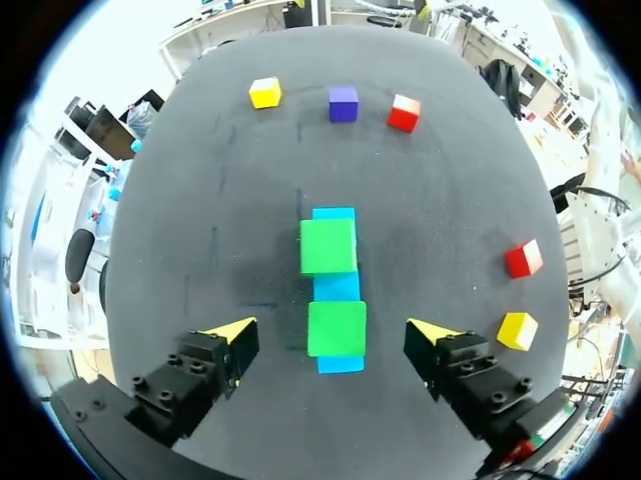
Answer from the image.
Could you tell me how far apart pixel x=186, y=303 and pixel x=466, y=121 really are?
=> 41 centimetres
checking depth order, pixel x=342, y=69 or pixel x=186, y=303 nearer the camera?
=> Pixel x=186, y=303
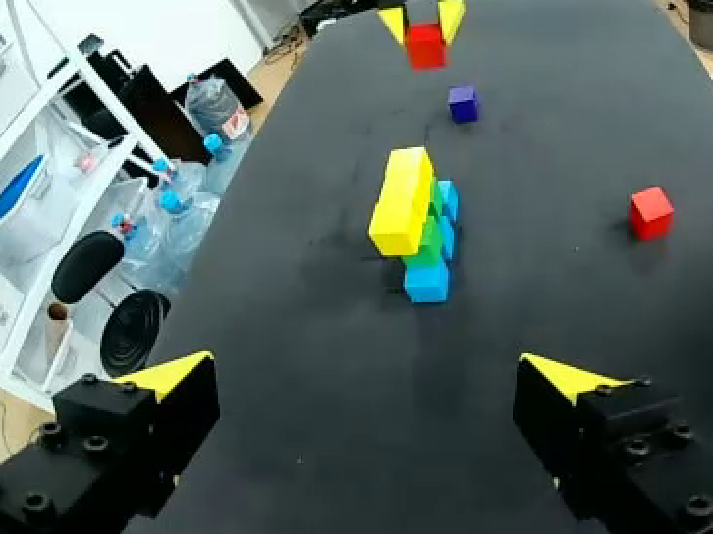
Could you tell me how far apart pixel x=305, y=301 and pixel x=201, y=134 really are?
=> 194 centimetres
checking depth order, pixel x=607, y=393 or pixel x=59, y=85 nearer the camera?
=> Pixel x=607, y=393
